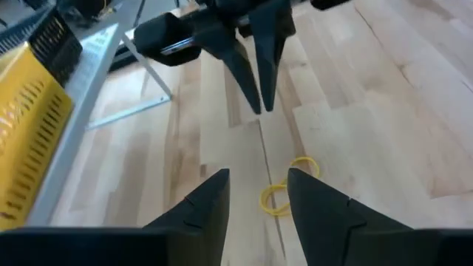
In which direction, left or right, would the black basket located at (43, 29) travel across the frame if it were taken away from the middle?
left
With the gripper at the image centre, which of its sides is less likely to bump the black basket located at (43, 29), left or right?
right
